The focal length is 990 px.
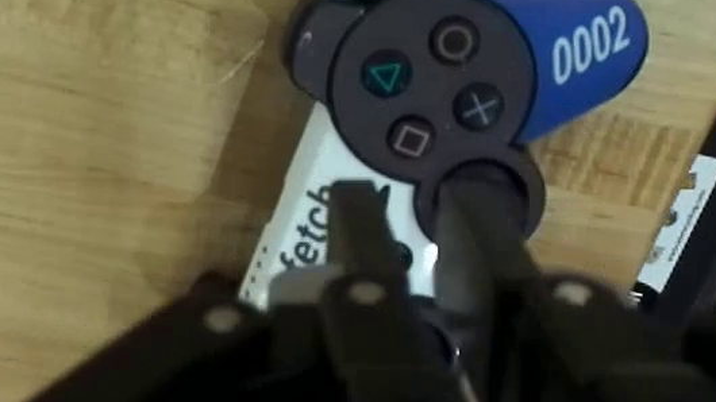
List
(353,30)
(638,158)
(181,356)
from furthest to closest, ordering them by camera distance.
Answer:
(638,158), (353,30), (181,356)

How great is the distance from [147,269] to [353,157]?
8.1cm

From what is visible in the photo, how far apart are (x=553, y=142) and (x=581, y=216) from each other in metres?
0.03

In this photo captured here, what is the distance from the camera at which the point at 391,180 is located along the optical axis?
0.793ft

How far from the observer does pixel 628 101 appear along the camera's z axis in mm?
294

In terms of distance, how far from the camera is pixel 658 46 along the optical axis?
288 millimetres

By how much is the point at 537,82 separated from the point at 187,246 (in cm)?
11.1

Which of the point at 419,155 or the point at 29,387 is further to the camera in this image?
the point at 29,387

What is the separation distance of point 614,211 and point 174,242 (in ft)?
0.43

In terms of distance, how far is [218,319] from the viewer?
0.12 meters

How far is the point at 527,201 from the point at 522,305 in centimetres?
11.2

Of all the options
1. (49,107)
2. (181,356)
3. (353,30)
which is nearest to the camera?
(181,356)

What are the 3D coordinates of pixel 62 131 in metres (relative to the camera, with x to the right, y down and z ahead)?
(-0.080, -0.019, 0.262)

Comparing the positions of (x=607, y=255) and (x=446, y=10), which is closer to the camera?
(x=446, y=10)

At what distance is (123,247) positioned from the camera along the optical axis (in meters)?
0.28

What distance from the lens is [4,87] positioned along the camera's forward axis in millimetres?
253

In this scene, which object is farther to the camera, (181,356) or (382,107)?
(382,107)

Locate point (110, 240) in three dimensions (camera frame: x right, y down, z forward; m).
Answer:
(-0.071, 0.011, 0.279)

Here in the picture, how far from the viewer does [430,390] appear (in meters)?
0.10

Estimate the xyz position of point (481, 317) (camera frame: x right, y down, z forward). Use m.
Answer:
(0.018, 0.017, 0.148)

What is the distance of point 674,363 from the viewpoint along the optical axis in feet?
0.36

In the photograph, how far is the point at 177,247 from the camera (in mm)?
284

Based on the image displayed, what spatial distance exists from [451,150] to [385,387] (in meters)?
0.14
